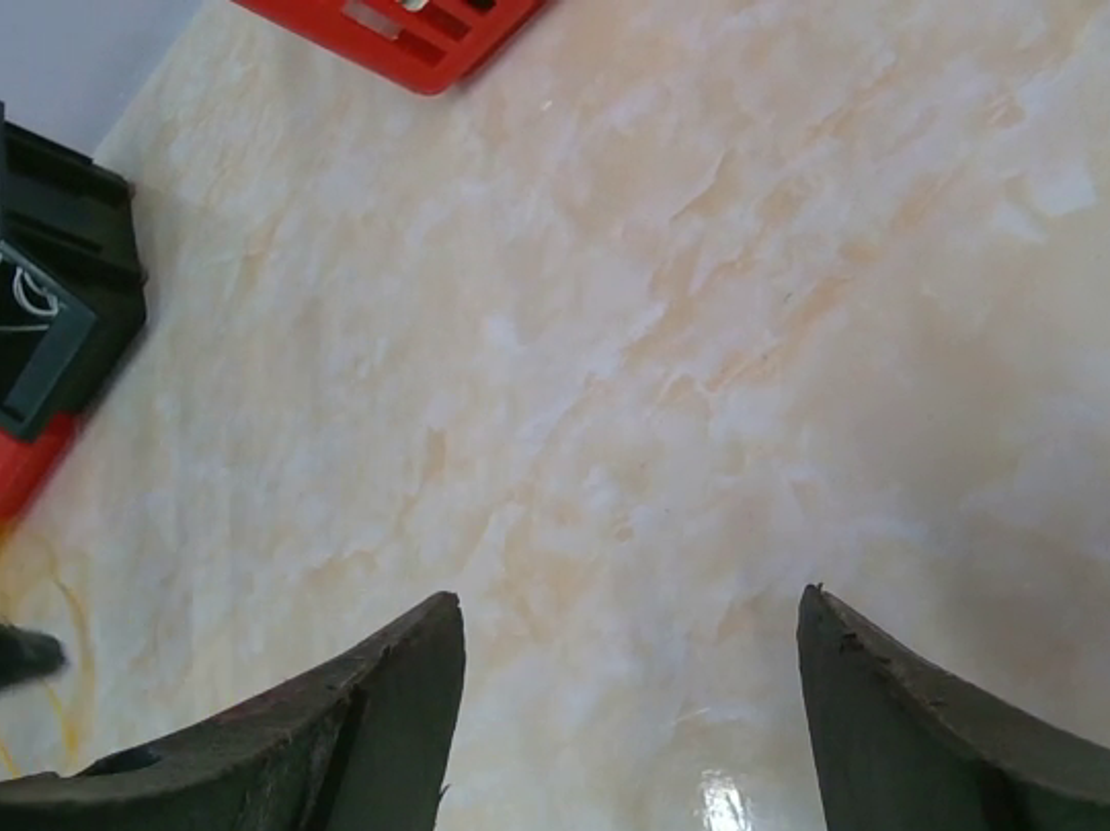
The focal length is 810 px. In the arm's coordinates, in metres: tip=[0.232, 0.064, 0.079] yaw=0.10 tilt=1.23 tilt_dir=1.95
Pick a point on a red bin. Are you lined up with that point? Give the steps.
Red bin: pixel (421, 42)
Where the gripper would land if it went straight down: (805, 636)
Gap right in the picture ≈ -0.133 m
Gap up in the picture ≈ 0.231 m
Picture right, in the arm's axes = (cos(yaw), sin(yaw)) = (cos(0.10), sin(0.10)) = (0.995, 0.100)
Picture up, in the arm's axes = (-sin(yaw), cos(yaw)) = (-0.100, 0.995)
Move = gap right * picture right + gap up * picture up = -0.133 * (0.995, 0.100) + 0.231 * (-0.100, 0.995) = (-0.155, 0.217) m
Goal = tip + move = (0.232, 0.064) + (-0.155, 0.217) = (0.077, 0.281) m
Length of the move = sqrt((-0.155)^2 + 0.217^2) = 0.267 m
Lined up (within 0.02 m)? 0.267 >= 0.02, so no
